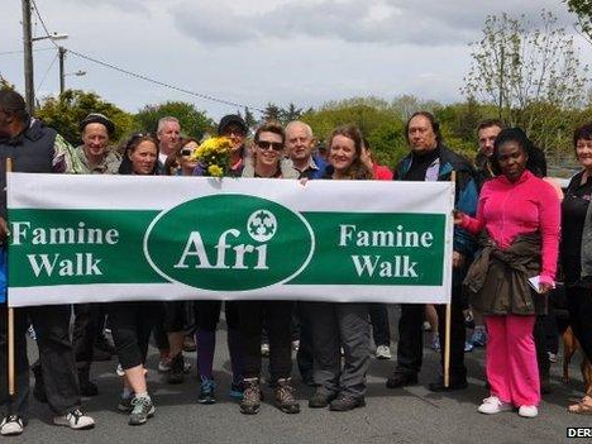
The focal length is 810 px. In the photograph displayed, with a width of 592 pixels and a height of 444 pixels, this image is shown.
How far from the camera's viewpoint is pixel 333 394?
5.57 m

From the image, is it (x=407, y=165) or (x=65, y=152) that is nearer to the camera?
(x=65, y=152)

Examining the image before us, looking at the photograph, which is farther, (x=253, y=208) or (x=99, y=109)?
(x=99, y=109)

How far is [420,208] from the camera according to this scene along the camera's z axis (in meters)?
5.48

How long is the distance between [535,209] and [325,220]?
1.33 metres

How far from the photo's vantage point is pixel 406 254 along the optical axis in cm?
549

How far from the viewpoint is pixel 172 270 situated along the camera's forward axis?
17.1ft

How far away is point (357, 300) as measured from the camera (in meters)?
5.42

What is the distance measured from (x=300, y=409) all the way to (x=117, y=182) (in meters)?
1.93

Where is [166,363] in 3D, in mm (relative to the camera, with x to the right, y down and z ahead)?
(-1028, 1124, 6426)

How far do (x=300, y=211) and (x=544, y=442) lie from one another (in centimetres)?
203

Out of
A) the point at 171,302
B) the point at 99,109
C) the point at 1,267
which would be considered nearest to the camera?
the point at 1,267

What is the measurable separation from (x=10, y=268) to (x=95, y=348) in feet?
7.73

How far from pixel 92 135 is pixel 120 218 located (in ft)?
3.53

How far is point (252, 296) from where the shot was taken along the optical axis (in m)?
5.29

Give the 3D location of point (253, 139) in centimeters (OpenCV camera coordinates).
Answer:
(-29, -57, 561)

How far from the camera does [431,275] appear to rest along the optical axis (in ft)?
18.2

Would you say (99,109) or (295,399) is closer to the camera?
(295,399)

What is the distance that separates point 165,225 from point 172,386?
60.4 inches

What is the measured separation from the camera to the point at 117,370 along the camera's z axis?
651cm

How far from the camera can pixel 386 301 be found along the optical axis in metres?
5.45

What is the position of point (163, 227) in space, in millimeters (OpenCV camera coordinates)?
(-845, 32, 5179)

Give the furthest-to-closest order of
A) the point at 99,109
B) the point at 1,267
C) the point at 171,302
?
the point at 99,109 > the point at 171,302 > the point at 1,267
